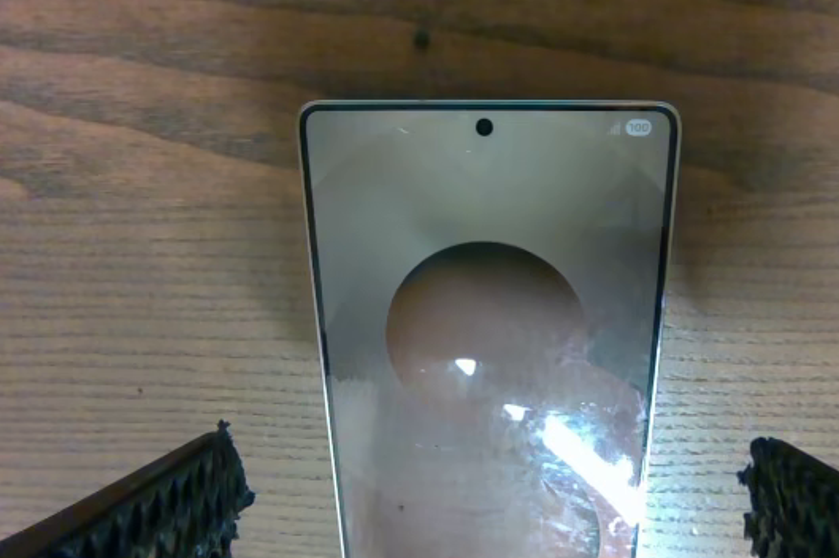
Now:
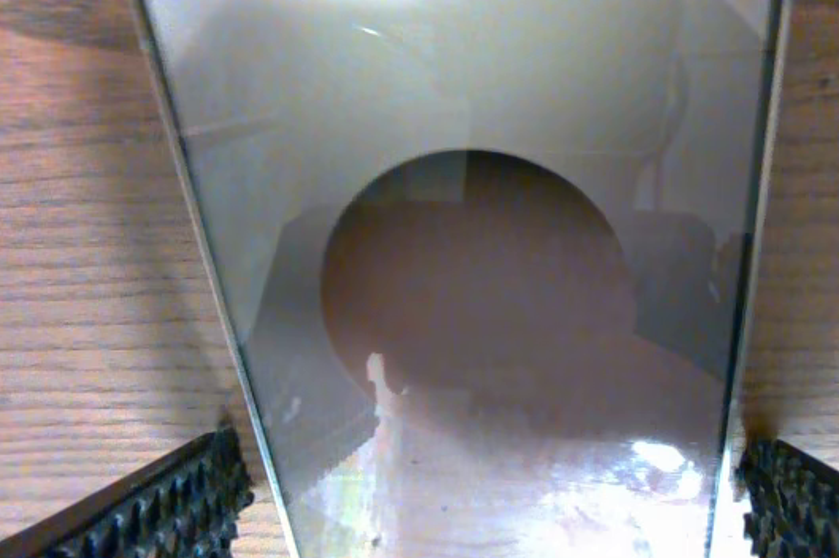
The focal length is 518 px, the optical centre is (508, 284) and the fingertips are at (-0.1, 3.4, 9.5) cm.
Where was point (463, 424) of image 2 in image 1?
[472, 419]
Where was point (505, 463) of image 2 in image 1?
[499, 449]
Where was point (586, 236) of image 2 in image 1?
[561, 297]
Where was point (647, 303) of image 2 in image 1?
[599, 342]
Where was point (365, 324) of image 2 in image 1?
[415, 347]
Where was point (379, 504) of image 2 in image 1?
[407, 478]
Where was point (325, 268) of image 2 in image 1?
[392, 308]
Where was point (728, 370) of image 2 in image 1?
[648, 387]
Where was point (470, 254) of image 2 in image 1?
[487, 305]
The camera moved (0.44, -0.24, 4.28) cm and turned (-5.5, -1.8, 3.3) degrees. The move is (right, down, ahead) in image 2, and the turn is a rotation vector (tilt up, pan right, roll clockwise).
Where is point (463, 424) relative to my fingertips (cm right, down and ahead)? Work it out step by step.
Match in image 1: (472, 419)
Lens distortion: small
Without the rotation = (472, 419) rotated by (5.5, 1.8, -3.3) degrees = (495, 368)
Shift in y = 368 - 424 = -56 px
Pixels from centre = 368 - 284 = 84 px
Depth = (focal length × move down - pixels from centre × move ahead) / shift = (518 × (-0.24) - 84 × 4.28) / (-56) = (-124.32 - 359.52) / (-56) = -483.84 / (-56) = 8.6 cm
Right of the camera = (x - centre x) × depth / focal length = (463 - 508) × 8.6 / 518 = -0.7 cm
Down from the camera = (y - centre y) × depth / focal length = (424 - 284) × 8.6 / 518 = 2.3 cm
Offset = (right, down, depth) - fingertips = (-0.7, 2.3, 8.6) - (-0.1, 3.4, 9.5) = (-0.6, -1.1, -0.9) cm
Between the fingers? maybe
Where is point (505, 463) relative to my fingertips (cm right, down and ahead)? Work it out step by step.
Match in image 1: (499, 449)
Lens distortion: small
Without the rotation = (499, 449) rotated by (5.5, 1.8, -3.3) degrees = (523, 396)
Shift in y = 396 - 463 = -67 px
Pixels from centre = 396 - 284 = 112 px
Depth = (focal length × move down - pixels from centre × move ahead) / shift = (518 × (-0.24) - 112 × 4.28) / (-67) = (-124.32 - 479.36) / (-67) = -603.68 / (-67) = 9.0 cm
Right of the camera = (x - centre x) × depth / focal length = (505 - 508) × 9.0 / 518 = -0.1 cm
Down from the camera = (y - centre y) × depth / focal length = (463 - 284) × 9.0 / 518 = 3.1 cm
Offset = (right, down, depth) - fingertips = (-0.1, 3.1, 9.0) - (-0.1, 3.4, 9.5) = (0.0, -0.3, -0.5) cm
Between the fingers? yes
